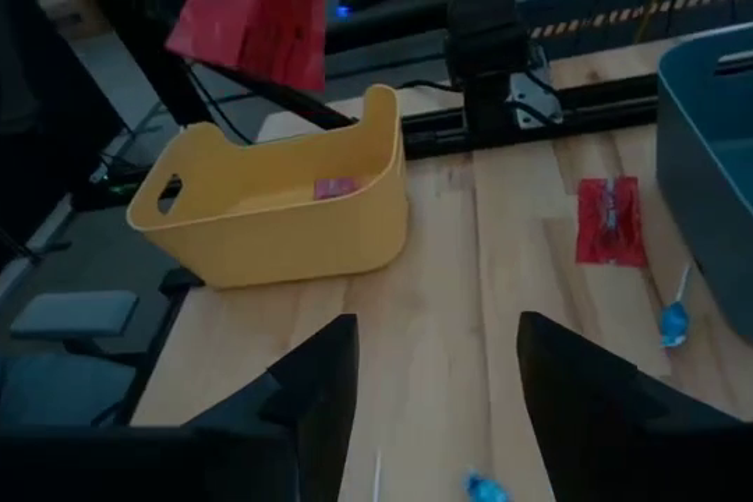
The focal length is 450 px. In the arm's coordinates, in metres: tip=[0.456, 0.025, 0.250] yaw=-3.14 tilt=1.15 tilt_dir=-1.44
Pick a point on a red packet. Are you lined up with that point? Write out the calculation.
Red packet: pixel (258, 36)
Spot straight below the gripper: below the image
Offset right in the image ≈ -0.036 m
Offset up in the image ≈ 0.078 m
Image right, in the arm's axes = (cos(yaw), sin(yaw)) = (cos(-3.14), sin(-3.14)) = (-1.000, -0.002)
Image up, in the arm's axes = (-sin(yaw), cos(yaw)) = (0.002, -1.000)
Move = offset right × image right + offset up × image up = -0.036 × (-1.000, -0.002) + 0.078 × (0.002, -1.000) = (0.036, -0.078) m
Target = tip + move = (0.456, 0.025) + (0.036, -0.078) = (0.492, -0.053) m
Length of the move = √(0.036² + (-0.078)²) = 0.086 m
Lined up (within 0.02 m)? 0.086 ≥ 0.02, so no
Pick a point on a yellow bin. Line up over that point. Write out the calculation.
Yellow bin: pixel (248, 230)
Spot straight below the gripper: below the image
Offset right in the image ≈ -0.181 m
Offset up in the image ≈ 0.237 m
Image right, in the arm's axes = (cos(yaw), sin(yaw)) = (cos(-3.14), sin(-3.14)) = (-1.000, -0.002)
Image up, in the arm's axes = (-sin(yaw), cos(yaw)) = (0.002, -1.000)
Move = offset right × image right + offset up × image up = -0.181 × (-1.000, -0.002) + 0.237 × (0.002, -1.000) = (0.181, -0.237) m
Target = tip + move = (0.456, 0.025) + (0.181, -0.237) = (0.637, -0.212) m
Length of the move = √(0.181² + (-0.237)²) = 0.298 m
Lined up before the move (within 0.02 m)? 0.298 ≥ 0.02, so no
